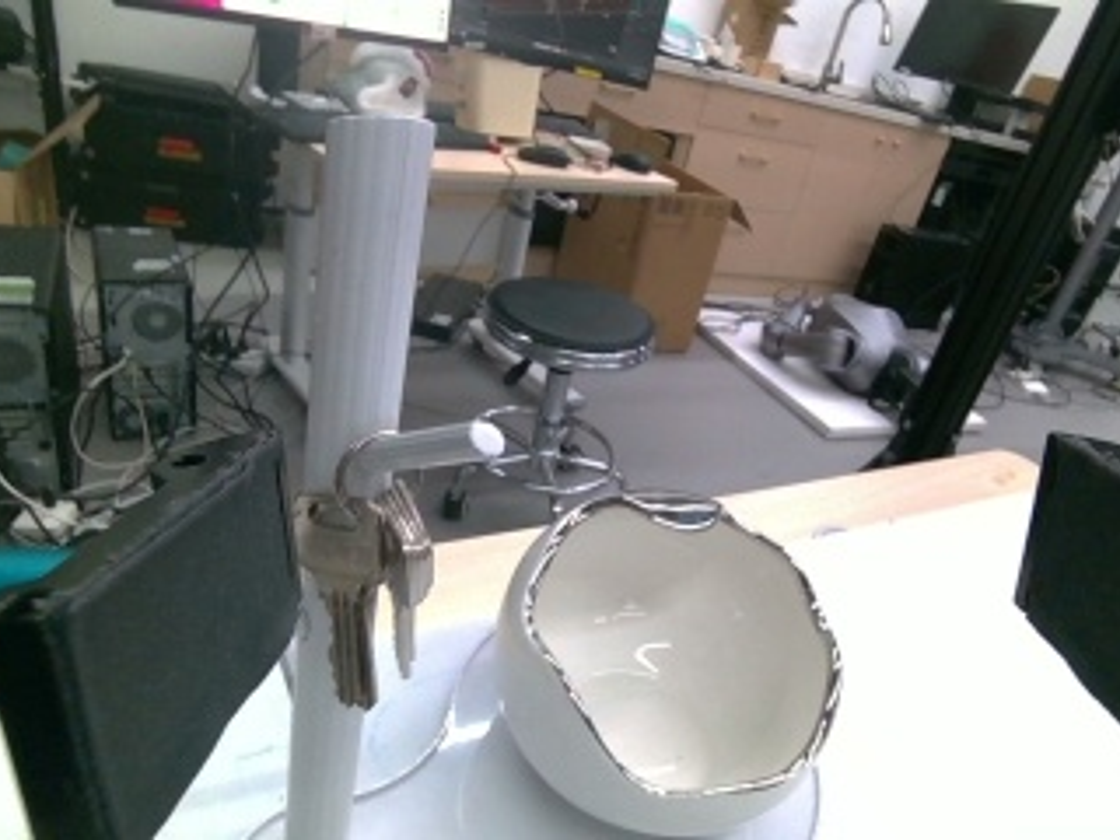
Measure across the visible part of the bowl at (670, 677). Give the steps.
Real size ~ 13.2 cm
Opposite edges: (498, 665), (838, 665)
Apparent size = 838 - 498 = 340 px
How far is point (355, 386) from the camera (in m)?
0.16
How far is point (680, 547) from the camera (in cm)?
33.4
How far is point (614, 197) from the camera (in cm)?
236.8
